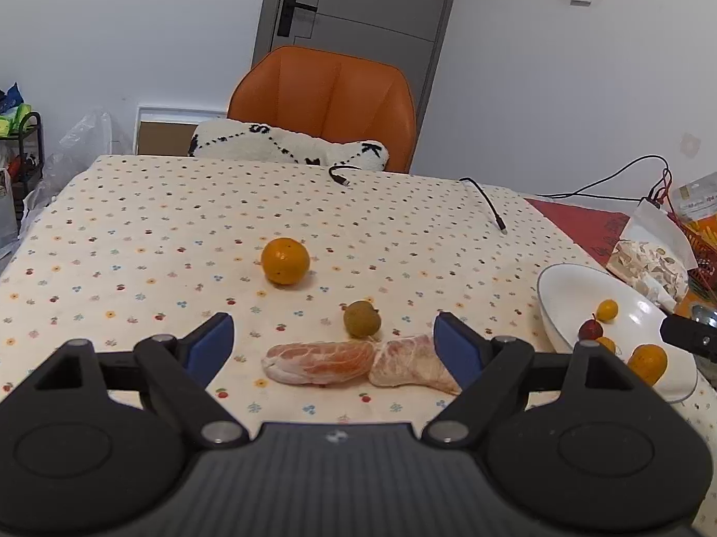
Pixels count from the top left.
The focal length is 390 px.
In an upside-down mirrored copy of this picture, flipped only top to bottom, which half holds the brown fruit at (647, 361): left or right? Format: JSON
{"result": "right"}

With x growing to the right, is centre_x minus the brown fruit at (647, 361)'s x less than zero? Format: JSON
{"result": "yes"}

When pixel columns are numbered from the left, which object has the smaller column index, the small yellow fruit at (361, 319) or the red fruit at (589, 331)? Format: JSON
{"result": "the small yellow fruit"}

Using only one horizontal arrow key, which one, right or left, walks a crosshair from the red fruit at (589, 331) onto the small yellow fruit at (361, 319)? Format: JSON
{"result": "left"}

